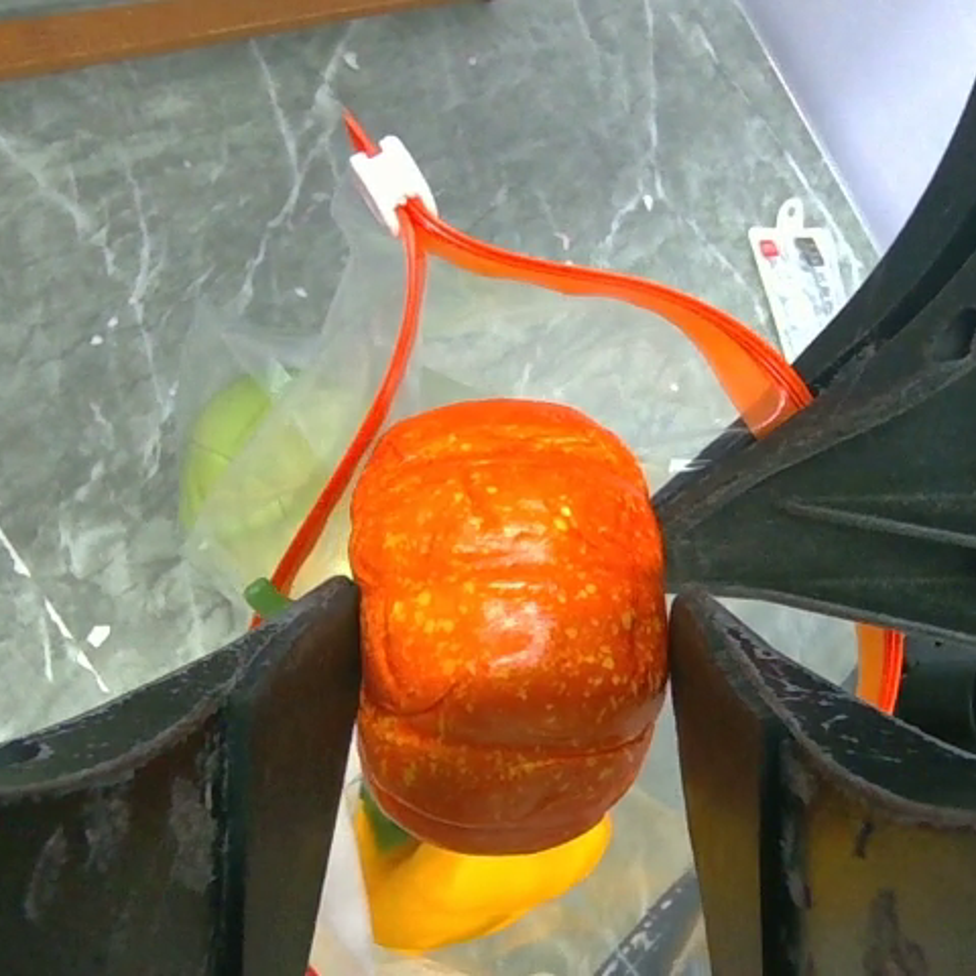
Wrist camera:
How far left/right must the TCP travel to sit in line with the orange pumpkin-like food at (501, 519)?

It comes to 0.1 centimetres to the left.

